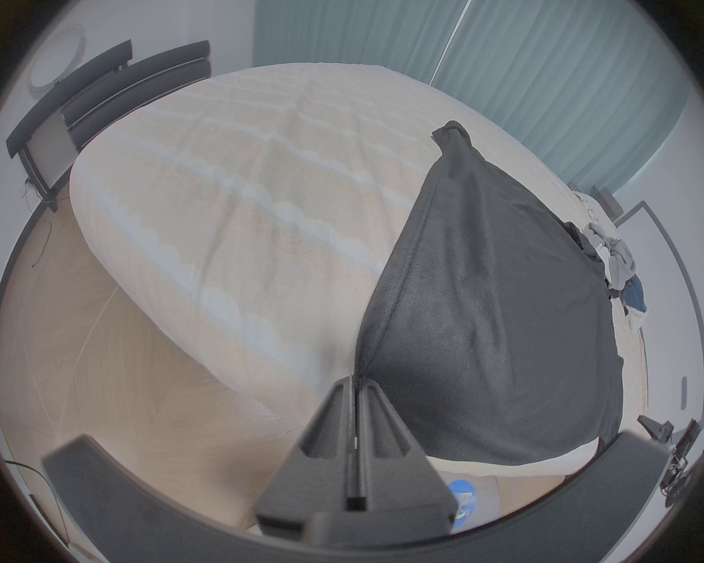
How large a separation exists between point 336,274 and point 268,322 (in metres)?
0.049

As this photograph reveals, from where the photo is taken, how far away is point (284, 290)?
0.108 metres

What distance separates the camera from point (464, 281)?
0.137 m

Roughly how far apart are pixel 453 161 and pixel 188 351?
32.8 centimetres

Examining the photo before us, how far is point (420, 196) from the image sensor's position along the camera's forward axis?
16.9cm

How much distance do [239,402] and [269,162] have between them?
1.673ft

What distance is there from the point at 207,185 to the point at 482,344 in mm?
243

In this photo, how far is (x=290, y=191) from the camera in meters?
0.141

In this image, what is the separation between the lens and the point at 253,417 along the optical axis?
38.7 centimetres

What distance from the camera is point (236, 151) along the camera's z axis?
14.8 centimetres

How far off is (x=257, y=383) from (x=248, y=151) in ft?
0.639

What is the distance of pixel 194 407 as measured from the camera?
0.350 metres

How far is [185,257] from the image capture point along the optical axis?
0.101 meters

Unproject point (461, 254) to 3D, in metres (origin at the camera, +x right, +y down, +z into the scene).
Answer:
(0.091, -0.022, 0.148)

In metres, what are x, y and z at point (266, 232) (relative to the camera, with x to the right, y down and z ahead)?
(-0.056, -0.032, 0.120)

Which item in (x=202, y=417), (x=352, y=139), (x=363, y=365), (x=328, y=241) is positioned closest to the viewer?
(x=363, y=365)

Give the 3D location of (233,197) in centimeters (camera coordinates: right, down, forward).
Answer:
(-8.8, -6.3, 12.6)

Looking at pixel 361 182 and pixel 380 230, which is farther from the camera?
pixel 361 182

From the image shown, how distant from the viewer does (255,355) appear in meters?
0.095

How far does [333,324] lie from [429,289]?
0.229 feet

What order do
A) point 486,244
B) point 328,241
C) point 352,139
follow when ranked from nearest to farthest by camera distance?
point 328,241, point 486,244, point 352,139

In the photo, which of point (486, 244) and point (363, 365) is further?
point (486, 244)

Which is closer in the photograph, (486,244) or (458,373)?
(458,373)
